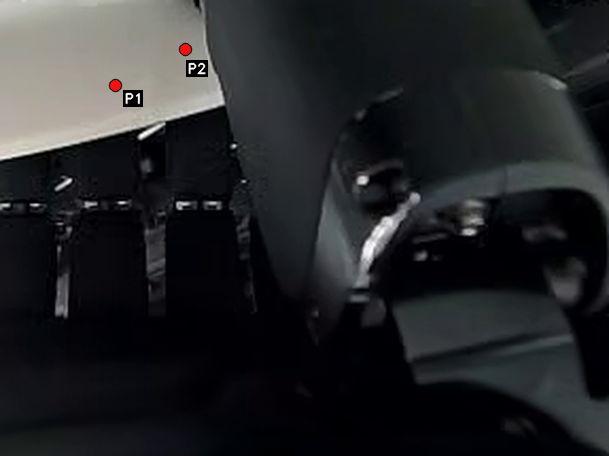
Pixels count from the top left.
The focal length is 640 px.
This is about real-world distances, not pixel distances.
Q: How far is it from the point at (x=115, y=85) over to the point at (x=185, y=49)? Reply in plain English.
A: The segment joining the point at (x=115, y=85) and the point at (x=185, y=49) has a length of 1.5 centimetres.
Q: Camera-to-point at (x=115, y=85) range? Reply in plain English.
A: The point at (x=115, y=85) sits 11.6 centimetres from the camera.
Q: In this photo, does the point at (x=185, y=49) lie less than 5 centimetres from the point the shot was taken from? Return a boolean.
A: False
